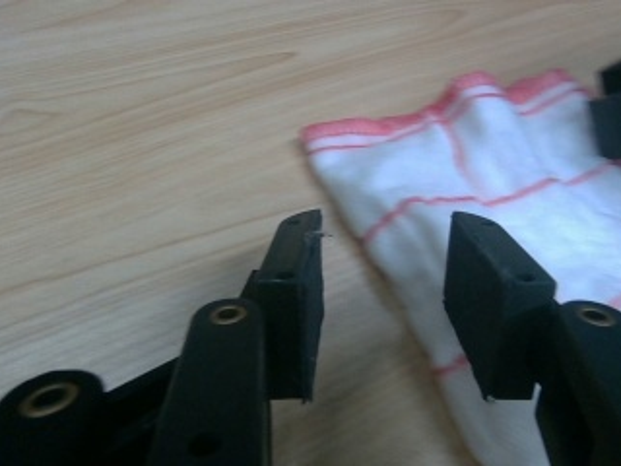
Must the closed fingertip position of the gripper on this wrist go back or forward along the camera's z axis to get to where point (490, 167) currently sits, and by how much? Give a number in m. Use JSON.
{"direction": "forward", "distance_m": 0.024}

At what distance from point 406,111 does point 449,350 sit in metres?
0.098

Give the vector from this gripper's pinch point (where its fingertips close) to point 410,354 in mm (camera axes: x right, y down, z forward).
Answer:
(8, 26, 3)

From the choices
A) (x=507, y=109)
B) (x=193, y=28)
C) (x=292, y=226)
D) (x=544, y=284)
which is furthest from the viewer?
(x=193, y=28)

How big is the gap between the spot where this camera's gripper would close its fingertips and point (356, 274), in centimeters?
1.7

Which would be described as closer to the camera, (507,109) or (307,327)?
(307,327)

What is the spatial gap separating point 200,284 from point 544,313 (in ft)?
0.292

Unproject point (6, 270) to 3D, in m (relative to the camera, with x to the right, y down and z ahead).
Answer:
(-0.082, 0.010, 0.121)

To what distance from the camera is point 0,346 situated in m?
0.110

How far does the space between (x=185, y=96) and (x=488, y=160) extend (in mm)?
112

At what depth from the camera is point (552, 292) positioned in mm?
67

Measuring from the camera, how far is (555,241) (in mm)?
131

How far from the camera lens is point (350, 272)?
5.01 inches

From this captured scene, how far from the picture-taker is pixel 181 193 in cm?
13.9

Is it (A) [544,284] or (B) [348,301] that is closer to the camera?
(A) [544,284]

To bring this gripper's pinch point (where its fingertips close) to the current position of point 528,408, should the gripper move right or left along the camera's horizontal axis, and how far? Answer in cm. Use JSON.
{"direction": "right", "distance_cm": 2.9}

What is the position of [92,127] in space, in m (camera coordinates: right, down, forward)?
(-0.074, -0.036, 0.151)

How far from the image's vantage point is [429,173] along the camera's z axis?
5.31 inches

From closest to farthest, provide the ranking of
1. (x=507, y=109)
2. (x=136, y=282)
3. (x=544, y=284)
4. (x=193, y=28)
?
(x=544, y=284)
(x=136, y=282)
(x=507, y=109)
(x=193, y=28)

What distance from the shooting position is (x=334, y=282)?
12.5 centimetres

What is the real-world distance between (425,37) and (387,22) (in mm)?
20

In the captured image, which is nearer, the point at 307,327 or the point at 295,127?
the point at 307,327

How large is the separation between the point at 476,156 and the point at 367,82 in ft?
0.201

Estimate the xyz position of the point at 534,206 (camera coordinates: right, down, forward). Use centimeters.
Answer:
(7.5, -0.9, 13.3)

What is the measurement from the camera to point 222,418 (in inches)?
2.07

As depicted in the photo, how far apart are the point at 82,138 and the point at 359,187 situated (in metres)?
0.094

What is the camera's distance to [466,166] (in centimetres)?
13.8
